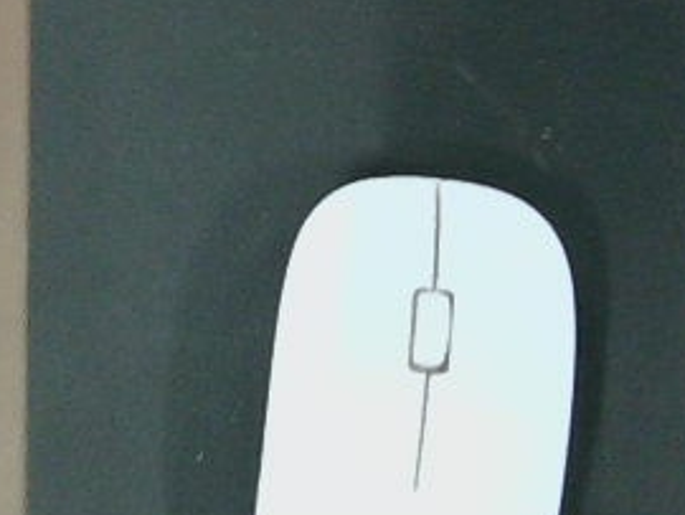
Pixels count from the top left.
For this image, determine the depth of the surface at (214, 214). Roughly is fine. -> Approx. 230 mm
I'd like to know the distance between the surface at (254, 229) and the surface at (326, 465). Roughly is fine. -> Approx. 48 mm
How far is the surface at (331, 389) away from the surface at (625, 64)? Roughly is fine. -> Approx. 85 mm
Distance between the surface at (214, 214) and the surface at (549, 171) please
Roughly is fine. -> Approx. 67 mm
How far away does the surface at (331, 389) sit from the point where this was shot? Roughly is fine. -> Approx. 217 mm
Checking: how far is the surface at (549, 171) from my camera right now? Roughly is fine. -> Approx. 234 mm
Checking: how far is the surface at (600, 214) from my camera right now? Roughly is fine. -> Approx. 236 mm
